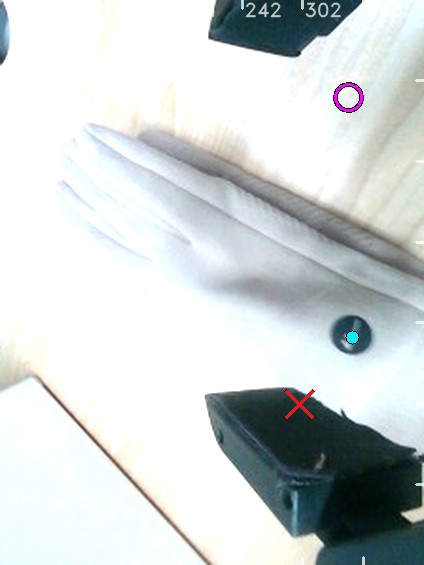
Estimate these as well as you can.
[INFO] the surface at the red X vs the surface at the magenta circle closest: surface at the red X
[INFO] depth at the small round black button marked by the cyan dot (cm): 16.3
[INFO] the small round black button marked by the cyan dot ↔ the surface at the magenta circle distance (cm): 9.7
